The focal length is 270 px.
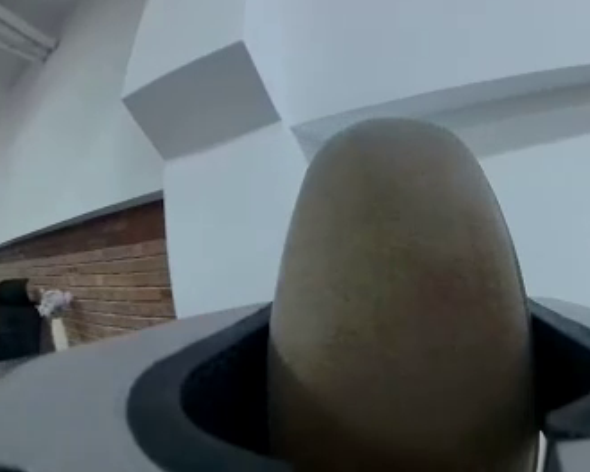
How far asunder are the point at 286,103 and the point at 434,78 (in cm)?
37.6

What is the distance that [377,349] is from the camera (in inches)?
2.43

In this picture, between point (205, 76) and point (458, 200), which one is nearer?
point (458, 200)

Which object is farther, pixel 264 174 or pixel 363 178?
pixel 264 174

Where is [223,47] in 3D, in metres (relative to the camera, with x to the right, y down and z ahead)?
(-0.181, -0.382, 0.512)

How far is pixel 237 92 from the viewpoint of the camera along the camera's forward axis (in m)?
0.591

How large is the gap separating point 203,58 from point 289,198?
1.205ft

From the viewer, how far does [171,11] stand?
615mm

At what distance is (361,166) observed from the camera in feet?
0.287

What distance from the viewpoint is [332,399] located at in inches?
2.57

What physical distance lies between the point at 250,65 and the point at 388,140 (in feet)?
1.861

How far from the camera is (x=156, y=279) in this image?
1.159 metres

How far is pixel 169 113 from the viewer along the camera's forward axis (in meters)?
0.678

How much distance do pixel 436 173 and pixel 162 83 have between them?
2.413ft

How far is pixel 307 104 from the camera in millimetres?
625

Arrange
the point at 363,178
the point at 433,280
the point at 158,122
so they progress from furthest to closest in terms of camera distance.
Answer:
the point at 158,122 > the point at 363,178 > the point at 433,280

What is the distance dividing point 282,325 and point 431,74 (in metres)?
0.630

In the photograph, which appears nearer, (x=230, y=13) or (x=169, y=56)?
(x=230, y=13)

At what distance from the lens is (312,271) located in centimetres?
8.0

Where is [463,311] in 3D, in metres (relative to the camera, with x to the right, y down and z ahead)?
(0.039, 0.020, 0.057)

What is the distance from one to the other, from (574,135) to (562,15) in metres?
0.350

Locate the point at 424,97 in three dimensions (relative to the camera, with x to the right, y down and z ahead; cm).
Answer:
(28.3, -31.7, 51.4)

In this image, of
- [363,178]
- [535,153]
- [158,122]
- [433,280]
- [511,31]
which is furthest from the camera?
[158,122]
